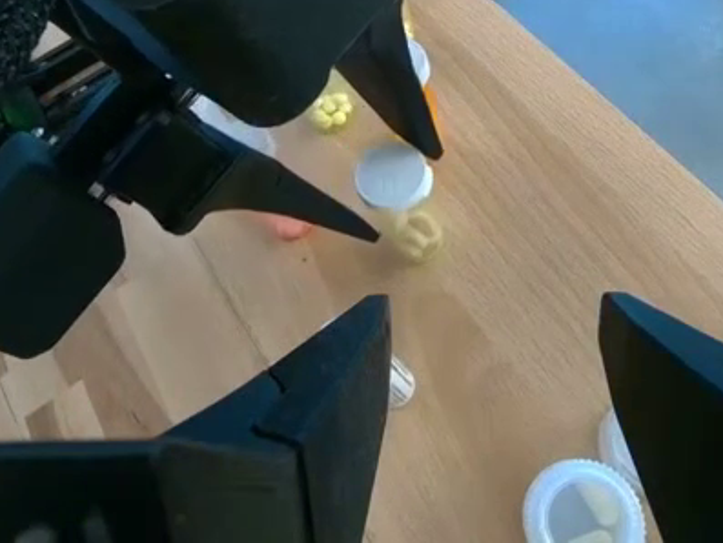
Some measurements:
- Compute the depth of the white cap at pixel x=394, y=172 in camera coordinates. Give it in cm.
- The white cap at pixel x=394, y=172 sits 20.5 cm from the camera.
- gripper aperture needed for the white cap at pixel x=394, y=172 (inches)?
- The real-world width of the white cap at pixel x=394, y=172 is close to 1.1 in.
